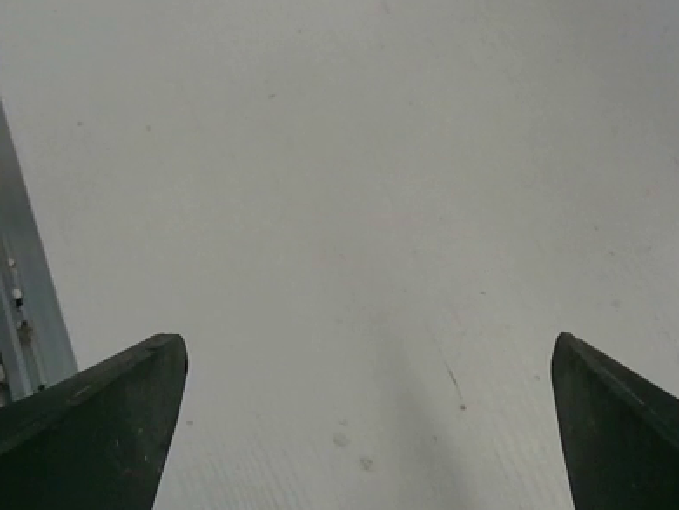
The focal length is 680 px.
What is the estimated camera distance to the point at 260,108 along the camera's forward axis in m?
0.357

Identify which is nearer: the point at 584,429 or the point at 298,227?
the point at 584,429

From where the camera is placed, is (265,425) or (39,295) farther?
(39,295)

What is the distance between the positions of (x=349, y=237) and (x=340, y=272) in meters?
0.018

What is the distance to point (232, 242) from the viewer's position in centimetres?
33.4

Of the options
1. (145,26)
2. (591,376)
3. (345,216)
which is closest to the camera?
(591,376)

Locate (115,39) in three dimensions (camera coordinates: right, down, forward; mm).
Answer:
(-121, -117, 385)

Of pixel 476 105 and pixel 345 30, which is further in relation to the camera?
pixel 345 30

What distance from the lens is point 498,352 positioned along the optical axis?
0.297 meters

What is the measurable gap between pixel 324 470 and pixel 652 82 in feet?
0.802

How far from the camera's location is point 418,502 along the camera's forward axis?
28.1cm

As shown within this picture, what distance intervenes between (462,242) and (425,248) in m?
0.017

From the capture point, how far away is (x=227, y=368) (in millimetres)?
313

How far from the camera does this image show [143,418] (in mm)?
129

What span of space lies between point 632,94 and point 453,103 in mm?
89

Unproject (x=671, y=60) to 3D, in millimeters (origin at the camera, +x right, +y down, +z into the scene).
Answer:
(167, -99, 333)

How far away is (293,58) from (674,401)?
0.301 meters

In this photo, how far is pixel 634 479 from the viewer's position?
9.6 centimetres

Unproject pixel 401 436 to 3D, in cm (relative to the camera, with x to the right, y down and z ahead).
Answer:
(2.7, 7.8, 29.1)

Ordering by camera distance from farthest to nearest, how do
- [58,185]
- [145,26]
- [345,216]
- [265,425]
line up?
1. [145,26]
2. [58,185]
3. [345,216]
4. [265,425]

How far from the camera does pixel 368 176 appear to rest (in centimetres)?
33.5

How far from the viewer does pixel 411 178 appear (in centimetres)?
33.2

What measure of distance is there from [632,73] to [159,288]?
256 mm
